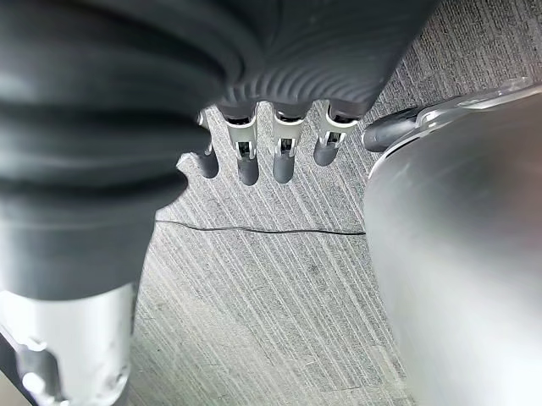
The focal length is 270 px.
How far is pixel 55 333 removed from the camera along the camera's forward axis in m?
0.075

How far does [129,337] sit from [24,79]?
84mm

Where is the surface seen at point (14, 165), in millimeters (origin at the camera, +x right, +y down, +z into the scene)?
(-40, -9, 44)

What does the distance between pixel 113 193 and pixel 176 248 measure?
87.0 cm

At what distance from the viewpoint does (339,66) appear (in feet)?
0.218

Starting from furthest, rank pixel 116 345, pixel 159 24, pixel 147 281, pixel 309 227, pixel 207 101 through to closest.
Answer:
1. pixel 147 281
2. pixel 309 227
3. pixel 116 345
4. pixel 207 101
5. pixel 159 24

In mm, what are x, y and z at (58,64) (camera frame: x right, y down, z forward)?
(-53, -41, 71)

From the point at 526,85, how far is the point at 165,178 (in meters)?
0.693

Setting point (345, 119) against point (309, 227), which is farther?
point (309, 227)

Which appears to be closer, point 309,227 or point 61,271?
point 61,271

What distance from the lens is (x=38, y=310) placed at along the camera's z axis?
0.235 ft

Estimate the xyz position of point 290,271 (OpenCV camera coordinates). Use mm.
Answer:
(95, 156, 770)

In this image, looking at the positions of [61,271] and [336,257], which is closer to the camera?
[61,271]

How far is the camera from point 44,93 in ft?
0.215

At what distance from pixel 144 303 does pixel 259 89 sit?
45.23 inches

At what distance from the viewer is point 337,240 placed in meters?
0.689

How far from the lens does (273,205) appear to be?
708 millimetres

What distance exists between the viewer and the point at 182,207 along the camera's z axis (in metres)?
0.809

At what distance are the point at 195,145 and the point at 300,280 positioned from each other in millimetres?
745

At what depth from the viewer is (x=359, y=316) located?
756 millimetres

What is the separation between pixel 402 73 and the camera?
518 mm

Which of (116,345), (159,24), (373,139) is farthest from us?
(373,139)
